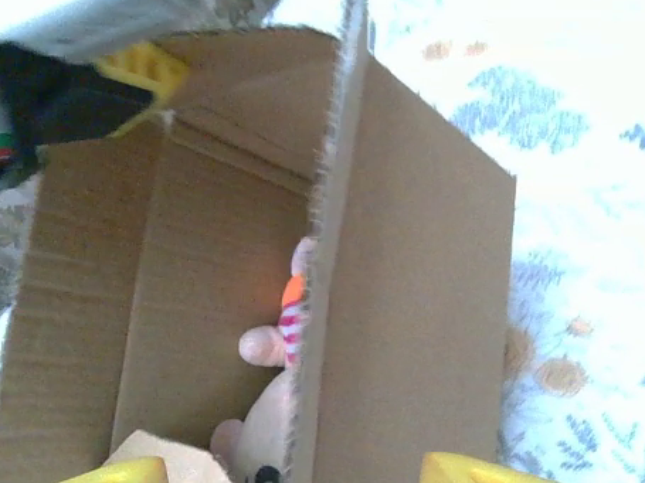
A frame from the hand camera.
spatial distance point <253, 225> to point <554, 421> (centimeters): 22.6
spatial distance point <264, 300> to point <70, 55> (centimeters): 22.9
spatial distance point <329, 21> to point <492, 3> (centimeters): 19.3
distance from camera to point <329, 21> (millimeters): 680
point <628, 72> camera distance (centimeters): 46.9
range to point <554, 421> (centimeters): 35.1
